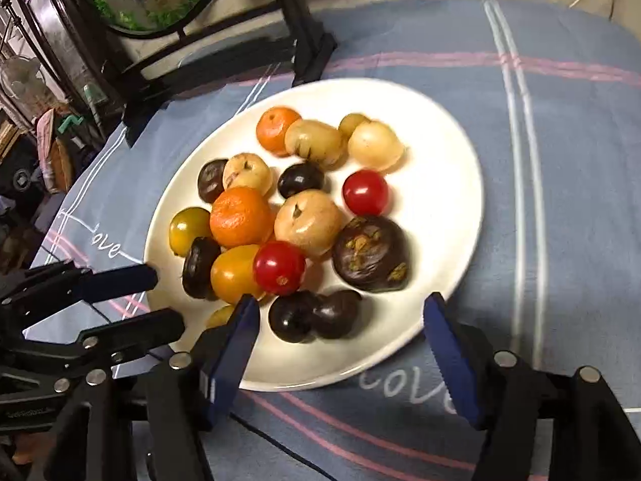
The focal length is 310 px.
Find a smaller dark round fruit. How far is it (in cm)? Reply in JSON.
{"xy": [298, 178], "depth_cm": 21.4}
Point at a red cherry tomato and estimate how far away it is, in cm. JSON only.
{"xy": [278, 267], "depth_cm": 15.7}
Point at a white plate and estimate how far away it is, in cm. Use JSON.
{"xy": [436, 189], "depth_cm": 19.5}
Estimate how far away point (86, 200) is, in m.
0.373
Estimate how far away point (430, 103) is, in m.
0.212
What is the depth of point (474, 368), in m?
0.073
